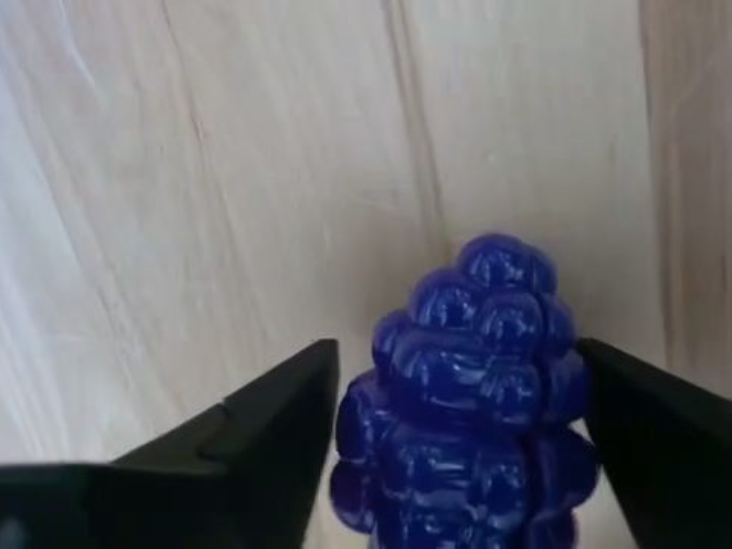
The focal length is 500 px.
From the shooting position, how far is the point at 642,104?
91mm

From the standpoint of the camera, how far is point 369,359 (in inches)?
4.86

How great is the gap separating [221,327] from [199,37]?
0.225ft

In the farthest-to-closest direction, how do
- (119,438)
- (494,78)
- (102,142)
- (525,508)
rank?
(119,438)
(102,142)
(494,78)
(525,508)

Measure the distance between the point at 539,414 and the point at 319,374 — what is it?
39mm

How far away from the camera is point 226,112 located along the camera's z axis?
11.5 cm

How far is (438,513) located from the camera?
7.7 cm

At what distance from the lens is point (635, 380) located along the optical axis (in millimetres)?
78

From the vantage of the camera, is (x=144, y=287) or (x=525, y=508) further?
(x=144, y=287)

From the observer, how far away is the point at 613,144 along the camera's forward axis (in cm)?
9.4

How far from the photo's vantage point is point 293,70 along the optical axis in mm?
108

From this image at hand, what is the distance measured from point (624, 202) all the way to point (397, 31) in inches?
2.28

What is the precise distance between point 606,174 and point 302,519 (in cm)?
8.7

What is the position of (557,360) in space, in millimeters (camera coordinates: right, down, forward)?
(33, 15, 83)

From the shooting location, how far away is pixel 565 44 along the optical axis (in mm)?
92

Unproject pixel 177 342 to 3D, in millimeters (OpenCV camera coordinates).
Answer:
(-50, 18, 138)

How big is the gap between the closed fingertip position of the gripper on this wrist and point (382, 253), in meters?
0.03

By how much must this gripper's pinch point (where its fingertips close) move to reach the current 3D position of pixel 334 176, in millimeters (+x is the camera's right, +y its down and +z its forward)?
(-28, -42, 4)

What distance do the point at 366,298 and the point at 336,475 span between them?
4.2cm

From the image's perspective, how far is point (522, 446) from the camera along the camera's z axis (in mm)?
77

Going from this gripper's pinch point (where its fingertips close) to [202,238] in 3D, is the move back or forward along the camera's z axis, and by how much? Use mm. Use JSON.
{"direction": "forward", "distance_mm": 18}

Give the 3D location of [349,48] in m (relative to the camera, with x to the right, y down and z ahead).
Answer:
(-0.003, -0.047, 0.103)

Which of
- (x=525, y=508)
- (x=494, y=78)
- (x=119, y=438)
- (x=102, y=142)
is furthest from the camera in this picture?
(x=119, y=438)

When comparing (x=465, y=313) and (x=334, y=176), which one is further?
(x=334, y=176)

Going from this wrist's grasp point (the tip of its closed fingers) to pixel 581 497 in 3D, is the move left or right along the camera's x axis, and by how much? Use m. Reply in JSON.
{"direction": "right", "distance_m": 0.017}

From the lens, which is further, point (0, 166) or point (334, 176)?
point (0, 166)
